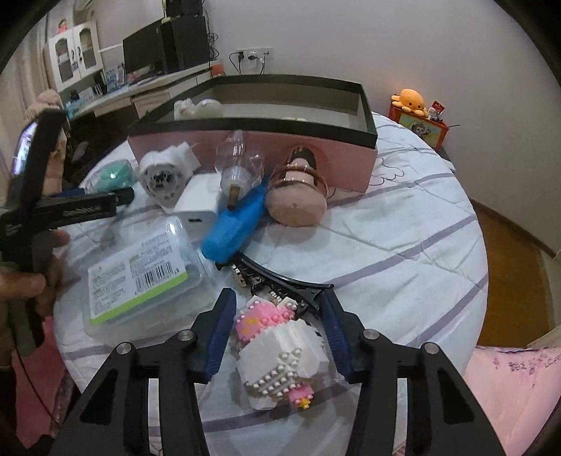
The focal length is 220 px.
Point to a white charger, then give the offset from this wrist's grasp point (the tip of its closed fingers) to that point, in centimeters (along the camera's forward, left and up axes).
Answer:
(196, 207), offset (2.4, 6.0, 6.1)

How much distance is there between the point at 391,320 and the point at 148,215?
0.693ft

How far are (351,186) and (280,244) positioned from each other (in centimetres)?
8.9

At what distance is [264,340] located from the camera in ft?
0.290

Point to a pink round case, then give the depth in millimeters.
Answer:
[298,200], 143 millimeters

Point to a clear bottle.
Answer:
[238,165]

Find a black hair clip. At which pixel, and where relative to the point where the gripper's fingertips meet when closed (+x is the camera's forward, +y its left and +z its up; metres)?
(281, 281), offset (-0.003, -0.002, 0.013)

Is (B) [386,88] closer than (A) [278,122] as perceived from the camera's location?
No

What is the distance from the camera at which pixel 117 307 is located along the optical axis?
9.3 centimetres

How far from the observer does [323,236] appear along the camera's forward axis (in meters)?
0.154

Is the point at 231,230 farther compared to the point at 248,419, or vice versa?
the point at 231,230

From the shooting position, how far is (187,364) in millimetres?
62

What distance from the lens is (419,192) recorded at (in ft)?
0.605

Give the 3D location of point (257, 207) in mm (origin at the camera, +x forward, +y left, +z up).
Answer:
(152, 13, 24)

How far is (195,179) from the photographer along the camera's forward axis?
0.576 ft

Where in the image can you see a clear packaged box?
[140, 277]

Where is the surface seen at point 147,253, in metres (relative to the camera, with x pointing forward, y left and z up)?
(0.114, 0.078, -0.008)

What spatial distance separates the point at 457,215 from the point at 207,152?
268 millimetres

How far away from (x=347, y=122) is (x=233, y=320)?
0.309 m

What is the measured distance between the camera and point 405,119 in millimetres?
829

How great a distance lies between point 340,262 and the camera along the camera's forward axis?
140 mm

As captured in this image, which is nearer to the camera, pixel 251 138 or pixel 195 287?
pixel 195 287
